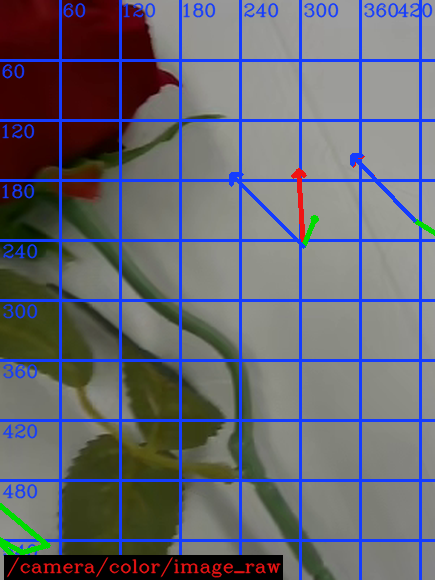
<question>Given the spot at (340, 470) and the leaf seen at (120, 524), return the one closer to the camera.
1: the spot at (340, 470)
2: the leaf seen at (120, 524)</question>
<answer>2</answer>
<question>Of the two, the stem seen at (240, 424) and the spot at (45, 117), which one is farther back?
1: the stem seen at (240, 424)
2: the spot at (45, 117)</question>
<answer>1</answer>
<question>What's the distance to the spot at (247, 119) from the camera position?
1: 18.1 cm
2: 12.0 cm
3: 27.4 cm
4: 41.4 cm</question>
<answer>1</answer>
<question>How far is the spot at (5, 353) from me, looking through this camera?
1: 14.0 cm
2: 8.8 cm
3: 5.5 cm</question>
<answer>1</answer>
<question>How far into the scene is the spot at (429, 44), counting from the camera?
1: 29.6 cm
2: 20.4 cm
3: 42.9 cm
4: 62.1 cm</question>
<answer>2</answer>
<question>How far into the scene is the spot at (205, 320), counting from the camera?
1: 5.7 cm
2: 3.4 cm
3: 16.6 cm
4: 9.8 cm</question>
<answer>3</answer>
